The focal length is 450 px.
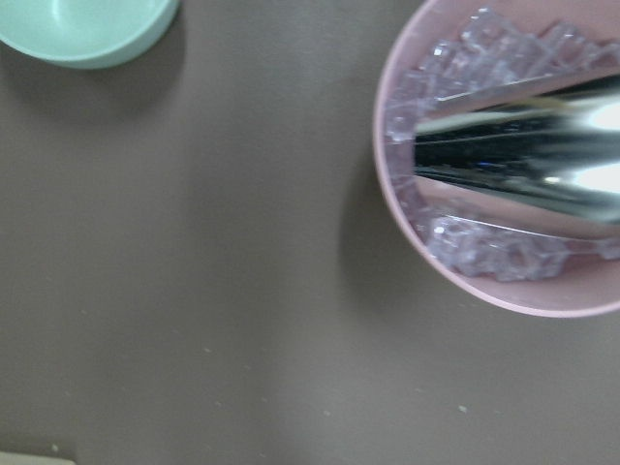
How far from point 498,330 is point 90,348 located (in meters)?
0.297

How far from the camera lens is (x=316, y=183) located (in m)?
0.332

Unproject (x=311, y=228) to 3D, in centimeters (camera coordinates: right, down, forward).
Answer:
(0.0, -0.2, 33.0)

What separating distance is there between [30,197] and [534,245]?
348mm

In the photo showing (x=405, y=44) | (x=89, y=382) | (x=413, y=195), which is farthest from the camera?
(x=89, y=382)

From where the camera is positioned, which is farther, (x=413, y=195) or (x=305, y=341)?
(x=305, y=341)

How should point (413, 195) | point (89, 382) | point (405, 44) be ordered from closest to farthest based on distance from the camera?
1. point (405, 44)
2. point (413, 195)
3. point (89, 382)

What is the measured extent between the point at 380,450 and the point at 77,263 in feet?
0.845

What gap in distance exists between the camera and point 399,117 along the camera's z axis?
263 millimetres

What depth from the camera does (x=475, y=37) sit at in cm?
28.1

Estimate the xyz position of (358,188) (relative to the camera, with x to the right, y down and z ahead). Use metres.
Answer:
(0.035, -0.032, 0.333)

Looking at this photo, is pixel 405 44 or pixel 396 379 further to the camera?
pixel 396 379

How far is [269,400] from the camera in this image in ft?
1.061

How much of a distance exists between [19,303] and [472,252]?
31.4 cm

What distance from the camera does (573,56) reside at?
0.939 feet

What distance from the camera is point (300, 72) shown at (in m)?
0.335

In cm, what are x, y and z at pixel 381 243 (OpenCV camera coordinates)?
(5.2, 0.9, 33.1)

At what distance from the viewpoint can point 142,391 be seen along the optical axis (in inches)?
12.64

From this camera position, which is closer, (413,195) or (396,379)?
(413,195)

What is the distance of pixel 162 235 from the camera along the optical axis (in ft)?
1.071

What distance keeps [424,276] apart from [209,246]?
16.0 cm

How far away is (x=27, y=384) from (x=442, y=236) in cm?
30.4

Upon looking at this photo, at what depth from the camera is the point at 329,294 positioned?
1.077 ft
